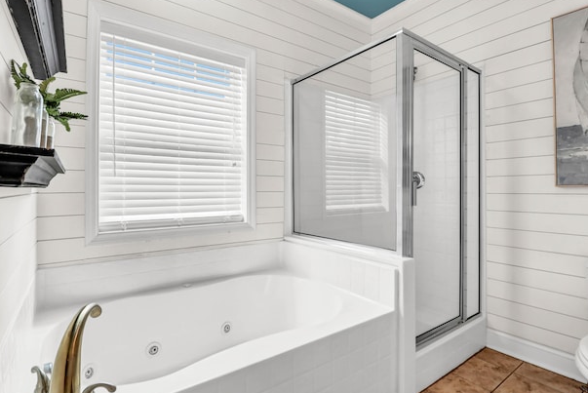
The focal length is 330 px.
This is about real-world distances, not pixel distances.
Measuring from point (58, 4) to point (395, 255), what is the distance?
1721mm

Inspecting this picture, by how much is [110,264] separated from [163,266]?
288 millimetres

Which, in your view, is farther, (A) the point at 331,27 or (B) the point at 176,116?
(A) the point at 331,27

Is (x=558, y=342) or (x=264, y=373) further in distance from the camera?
(x=558, y=342)

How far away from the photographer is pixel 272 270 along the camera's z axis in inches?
95.7

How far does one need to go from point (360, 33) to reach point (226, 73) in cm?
149

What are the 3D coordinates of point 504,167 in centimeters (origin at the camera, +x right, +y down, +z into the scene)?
(141, -20, 227)

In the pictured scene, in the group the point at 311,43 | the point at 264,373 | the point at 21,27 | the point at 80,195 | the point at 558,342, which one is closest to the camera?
the point at 21,27

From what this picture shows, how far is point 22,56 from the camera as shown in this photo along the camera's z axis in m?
1.04

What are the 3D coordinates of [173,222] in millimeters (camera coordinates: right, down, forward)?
(-755, 164, 2073)

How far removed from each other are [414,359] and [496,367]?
756 millimetres

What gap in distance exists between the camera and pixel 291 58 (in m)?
2.58

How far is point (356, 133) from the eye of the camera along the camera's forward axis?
2223 millimetres

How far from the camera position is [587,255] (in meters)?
1.93

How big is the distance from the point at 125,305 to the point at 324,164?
151 cm

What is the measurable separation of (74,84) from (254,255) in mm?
1496

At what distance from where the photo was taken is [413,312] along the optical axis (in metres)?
1.74

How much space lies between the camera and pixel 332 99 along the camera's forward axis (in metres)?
2.37

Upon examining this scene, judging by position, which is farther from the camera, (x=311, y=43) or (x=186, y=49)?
(x=311, y=43)

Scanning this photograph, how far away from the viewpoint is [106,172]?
1.87m

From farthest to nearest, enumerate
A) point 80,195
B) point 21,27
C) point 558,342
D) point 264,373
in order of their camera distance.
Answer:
point 558,342, point 80,195, point 264,373, point 21,27

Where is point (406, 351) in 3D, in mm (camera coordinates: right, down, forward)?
(563, 779, 1696)

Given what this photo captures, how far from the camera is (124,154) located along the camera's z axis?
191 centimetres
